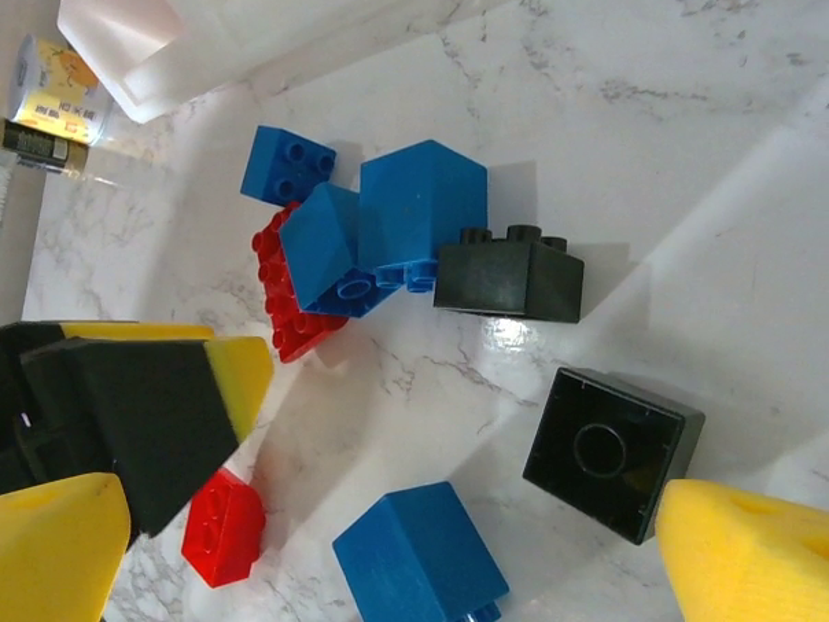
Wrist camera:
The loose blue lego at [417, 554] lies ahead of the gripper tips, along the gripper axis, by 4 cm.
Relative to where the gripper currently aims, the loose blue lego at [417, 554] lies 1 cm right and 6 cm down.
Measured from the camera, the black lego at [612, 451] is 13 cm away.
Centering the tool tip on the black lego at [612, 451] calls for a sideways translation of 5 cm right.
